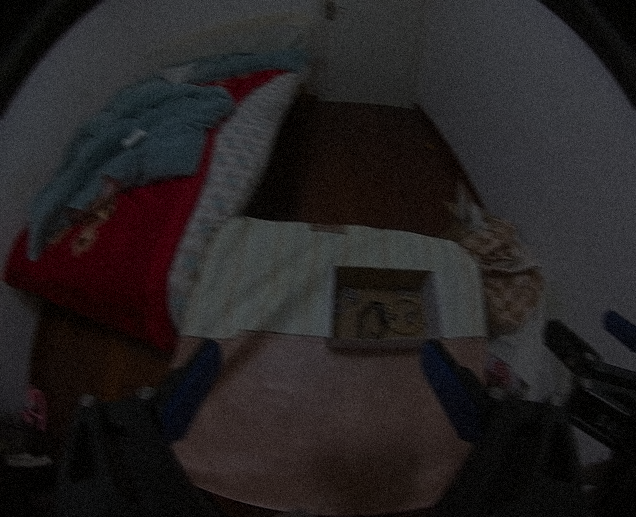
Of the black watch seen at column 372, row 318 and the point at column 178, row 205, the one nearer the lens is the black watch seen at column 372, row 318.
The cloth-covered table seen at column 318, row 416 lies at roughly 33.9cm from the camera.
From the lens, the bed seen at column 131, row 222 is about 48.2cm away.
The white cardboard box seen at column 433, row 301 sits 37.8cm from the camera.
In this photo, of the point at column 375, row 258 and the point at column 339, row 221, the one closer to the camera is the point at column 375, row 258.
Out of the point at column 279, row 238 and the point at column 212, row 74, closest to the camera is the point at column 279, row 238.
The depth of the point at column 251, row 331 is 38.7cm.
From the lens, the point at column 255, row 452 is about 30.4cm away.
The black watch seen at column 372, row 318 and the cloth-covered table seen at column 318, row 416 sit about 19.6cm from each other.
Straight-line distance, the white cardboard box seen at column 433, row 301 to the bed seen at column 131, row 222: 70.5cm.
